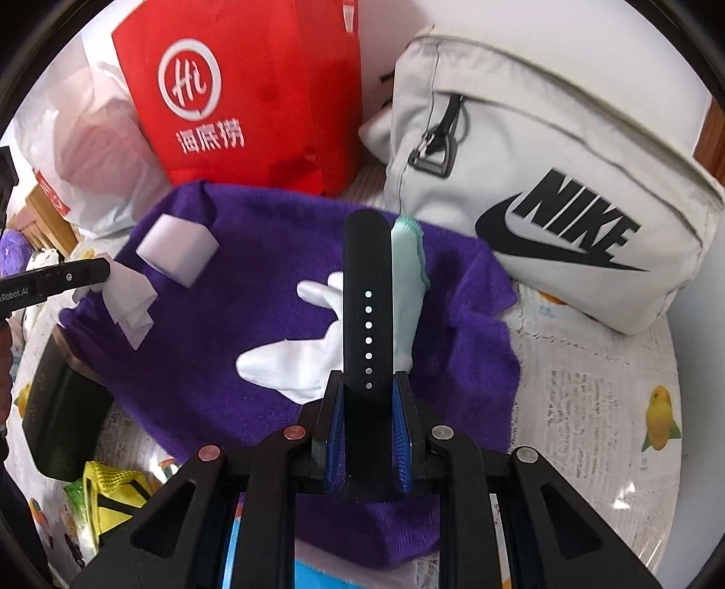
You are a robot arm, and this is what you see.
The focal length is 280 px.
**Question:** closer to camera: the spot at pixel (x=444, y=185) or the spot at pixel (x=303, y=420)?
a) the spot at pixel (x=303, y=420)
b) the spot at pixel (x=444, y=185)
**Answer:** a

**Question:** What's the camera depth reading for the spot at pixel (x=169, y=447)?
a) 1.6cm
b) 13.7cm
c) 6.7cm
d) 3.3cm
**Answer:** b

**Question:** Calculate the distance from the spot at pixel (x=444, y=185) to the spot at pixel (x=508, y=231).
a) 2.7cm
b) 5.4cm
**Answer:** b

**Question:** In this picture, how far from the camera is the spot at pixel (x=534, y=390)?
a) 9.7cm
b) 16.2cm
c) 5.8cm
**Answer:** b

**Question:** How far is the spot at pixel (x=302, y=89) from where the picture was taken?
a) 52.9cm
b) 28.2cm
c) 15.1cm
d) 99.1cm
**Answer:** c

